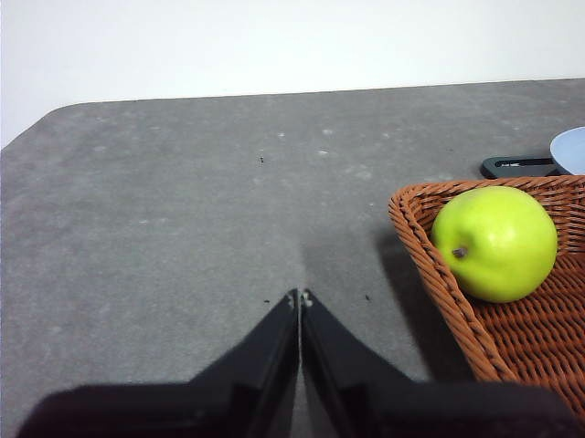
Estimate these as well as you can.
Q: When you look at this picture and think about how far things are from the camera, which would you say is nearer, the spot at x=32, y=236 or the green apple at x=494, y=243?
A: Pretty sure it's the green apple at x=494, y=243.
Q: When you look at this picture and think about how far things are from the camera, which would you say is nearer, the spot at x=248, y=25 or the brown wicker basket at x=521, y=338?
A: Pretty sure it's the brown wicker basket at x=521, y=338.
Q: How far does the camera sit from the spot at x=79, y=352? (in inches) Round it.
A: The spot at x=79, y=352 sits about 11 inches away.
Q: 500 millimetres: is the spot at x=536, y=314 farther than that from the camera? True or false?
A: False.
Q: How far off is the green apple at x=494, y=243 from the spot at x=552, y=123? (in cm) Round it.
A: Estimated: 46 centimetres.
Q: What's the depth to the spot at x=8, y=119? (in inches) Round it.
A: Looks like 28 inches.
